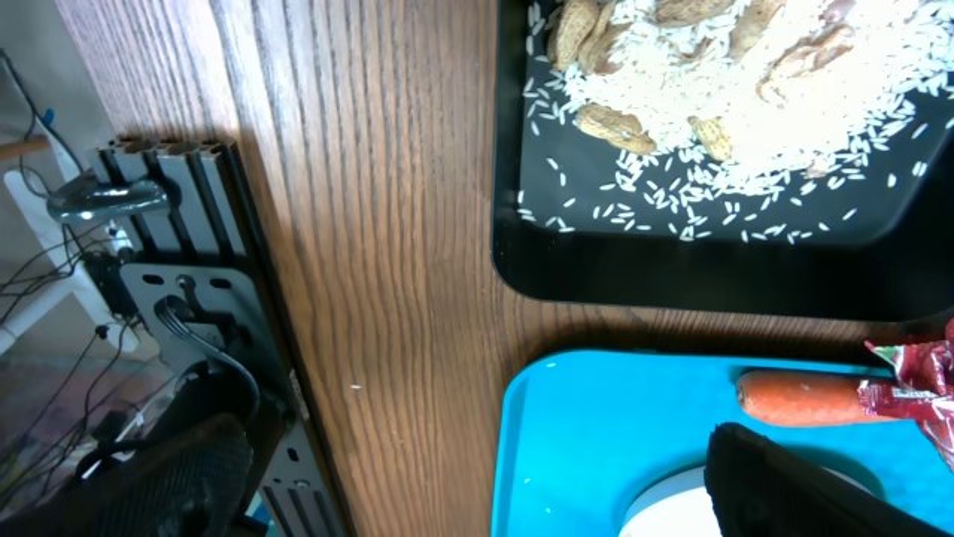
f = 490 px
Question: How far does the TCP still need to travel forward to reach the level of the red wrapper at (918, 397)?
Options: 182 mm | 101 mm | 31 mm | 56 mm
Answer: 101 mm

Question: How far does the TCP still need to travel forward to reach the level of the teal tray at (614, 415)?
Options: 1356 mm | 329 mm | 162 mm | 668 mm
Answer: 162 mm

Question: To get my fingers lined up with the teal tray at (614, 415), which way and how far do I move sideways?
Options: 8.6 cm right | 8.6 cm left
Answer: 8.6 cm right

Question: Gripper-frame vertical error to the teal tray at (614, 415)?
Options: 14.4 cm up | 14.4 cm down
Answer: 14.4 cm down

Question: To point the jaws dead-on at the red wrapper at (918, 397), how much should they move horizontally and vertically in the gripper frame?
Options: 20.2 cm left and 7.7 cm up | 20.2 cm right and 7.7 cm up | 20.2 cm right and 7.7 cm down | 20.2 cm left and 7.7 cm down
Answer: 20.2 cm right and 7.7 cm down

